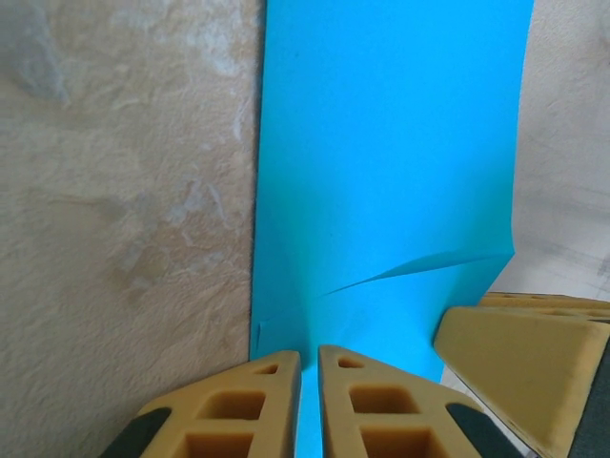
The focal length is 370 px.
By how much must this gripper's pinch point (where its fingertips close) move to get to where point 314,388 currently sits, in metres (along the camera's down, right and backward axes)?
(0.010, 0.003, -0.007)

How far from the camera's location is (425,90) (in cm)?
9.3

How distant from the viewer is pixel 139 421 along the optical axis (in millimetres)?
60

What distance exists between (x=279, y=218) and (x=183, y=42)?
0.117 feet

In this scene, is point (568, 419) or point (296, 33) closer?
point (296, 33)

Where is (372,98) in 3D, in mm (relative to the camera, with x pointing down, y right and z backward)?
(-28, 16, -82)

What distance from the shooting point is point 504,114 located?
0.12 meters

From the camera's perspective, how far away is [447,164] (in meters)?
0.11

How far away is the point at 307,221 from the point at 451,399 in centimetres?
4.3

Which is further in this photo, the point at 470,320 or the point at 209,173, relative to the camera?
the point at 470,320

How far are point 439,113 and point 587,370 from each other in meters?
0.07

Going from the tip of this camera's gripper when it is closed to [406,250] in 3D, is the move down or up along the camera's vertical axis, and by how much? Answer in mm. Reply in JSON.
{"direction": "up", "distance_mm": 27}

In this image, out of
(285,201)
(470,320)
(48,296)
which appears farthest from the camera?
(470,320)

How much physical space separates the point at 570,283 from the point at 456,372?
21.1 centimetres

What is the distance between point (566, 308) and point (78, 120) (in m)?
0.14

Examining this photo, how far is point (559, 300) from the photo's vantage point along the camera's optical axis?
13.9 cm

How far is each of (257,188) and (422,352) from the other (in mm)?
99

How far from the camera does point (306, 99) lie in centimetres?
7.1

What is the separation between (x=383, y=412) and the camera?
0.239 feet

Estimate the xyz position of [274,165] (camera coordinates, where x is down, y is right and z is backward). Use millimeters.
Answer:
(-12, -5, -71)

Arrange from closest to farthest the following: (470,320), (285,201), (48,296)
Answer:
(48,296) → (285,201) → (470,320)

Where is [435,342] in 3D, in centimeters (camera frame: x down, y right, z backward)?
(4.0, 4.6, -12.7)

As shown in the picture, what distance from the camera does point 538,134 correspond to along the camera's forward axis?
0.483 feet

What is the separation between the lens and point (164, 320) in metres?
0.07

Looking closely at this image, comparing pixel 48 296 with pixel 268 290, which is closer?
pixel 48 296

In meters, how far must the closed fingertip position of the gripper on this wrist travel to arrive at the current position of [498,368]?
0.06

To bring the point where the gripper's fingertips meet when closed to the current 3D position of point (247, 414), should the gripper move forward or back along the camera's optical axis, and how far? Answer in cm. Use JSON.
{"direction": "back", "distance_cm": 2.1}
